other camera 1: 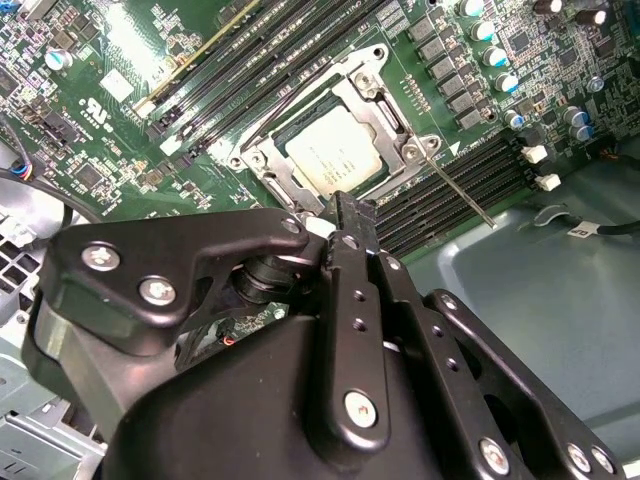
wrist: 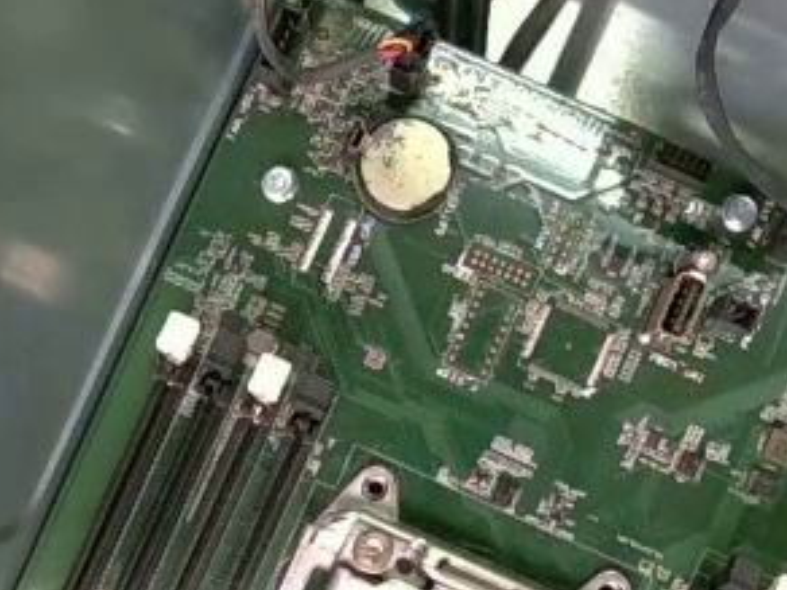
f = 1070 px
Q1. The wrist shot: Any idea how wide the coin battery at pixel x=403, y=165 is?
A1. 2.1 cm

